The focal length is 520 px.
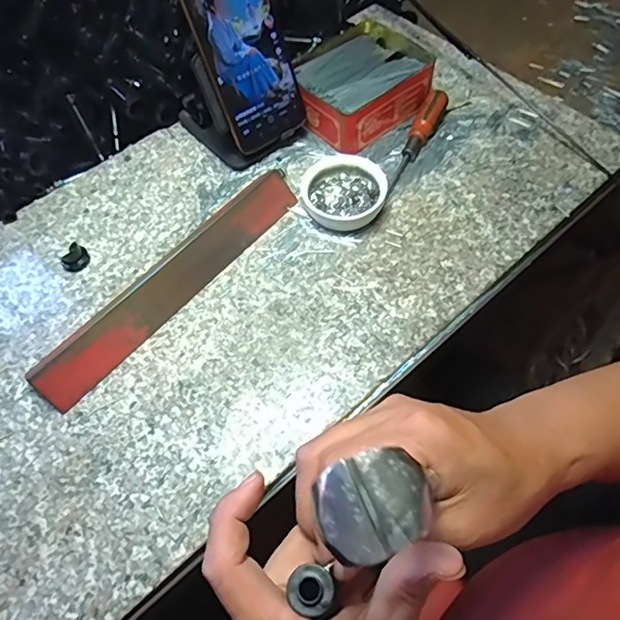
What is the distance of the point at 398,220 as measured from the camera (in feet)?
1.513

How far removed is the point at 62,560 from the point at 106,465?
62 millimetres

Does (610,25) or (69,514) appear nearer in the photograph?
(69,514)

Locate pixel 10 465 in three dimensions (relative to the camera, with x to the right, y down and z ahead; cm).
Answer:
(-21.1, 10.9, 36.7)

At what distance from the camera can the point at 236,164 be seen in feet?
1.652

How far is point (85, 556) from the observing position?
333 millimetres

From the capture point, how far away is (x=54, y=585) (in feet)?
1.067

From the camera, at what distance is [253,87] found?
18.32 inches

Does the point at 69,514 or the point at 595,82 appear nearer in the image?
the point at 69,514

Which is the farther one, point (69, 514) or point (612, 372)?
point (69, 514)

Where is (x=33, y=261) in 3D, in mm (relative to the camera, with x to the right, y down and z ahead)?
(-245, -43, 462)

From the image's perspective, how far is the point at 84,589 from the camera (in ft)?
1.062

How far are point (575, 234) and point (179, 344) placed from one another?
28.71 inches

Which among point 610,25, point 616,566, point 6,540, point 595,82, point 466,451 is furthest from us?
point 610,25

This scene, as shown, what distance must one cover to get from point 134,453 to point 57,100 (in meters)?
0.354

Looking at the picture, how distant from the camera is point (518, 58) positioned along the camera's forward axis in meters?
0.622

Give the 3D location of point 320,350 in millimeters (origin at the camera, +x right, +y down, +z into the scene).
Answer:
(8, 31, 398)

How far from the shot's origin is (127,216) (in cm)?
48.4

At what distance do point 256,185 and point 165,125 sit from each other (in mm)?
151

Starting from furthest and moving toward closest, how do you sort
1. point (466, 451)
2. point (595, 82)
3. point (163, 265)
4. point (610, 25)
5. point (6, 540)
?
point (610, 25) → point (595, 82) → point (163, 265) → point (6, 540) → point (466, 451)

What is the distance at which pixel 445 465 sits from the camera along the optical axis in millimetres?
210

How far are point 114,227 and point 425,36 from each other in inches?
16.37

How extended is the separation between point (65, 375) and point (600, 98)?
0.596m
